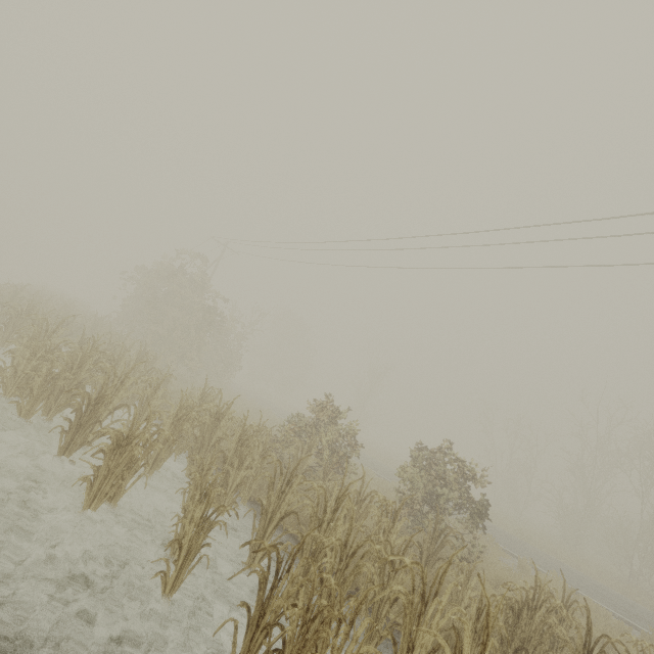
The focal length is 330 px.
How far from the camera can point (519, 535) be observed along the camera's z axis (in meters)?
20.8

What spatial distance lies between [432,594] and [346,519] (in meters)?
2.10

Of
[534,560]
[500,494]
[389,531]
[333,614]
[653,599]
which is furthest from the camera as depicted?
[500,494]

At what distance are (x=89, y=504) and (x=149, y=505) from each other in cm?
133

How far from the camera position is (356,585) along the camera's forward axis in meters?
5.59

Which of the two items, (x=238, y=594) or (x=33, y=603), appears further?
(x=238, y=594)

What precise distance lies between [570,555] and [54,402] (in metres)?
30.8

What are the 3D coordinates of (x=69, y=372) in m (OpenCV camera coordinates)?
(-5.54, 0.98, 7.05)

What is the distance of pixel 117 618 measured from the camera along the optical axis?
3.31 meters

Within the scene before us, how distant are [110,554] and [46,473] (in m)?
2.15

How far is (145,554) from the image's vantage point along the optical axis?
14.5 ft

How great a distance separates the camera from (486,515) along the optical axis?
8.56 m

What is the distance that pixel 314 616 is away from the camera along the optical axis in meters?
3.04

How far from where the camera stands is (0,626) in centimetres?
277

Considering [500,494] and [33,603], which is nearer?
[33,603]

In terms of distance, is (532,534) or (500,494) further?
(500,494)

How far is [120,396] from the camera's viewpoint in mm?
6719

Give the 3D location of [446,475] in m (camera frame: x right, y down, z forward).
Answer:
(3.42, 4.28, 9.41)

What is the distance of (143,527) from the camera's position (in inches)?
195

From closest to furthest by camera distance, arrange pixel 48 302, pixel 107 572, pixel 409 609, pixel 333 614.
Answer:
pixel 333 614
pixel 409 609
pixel 107 572
pixel 48 302

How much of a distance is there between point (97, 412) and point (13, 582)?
2.89 metres
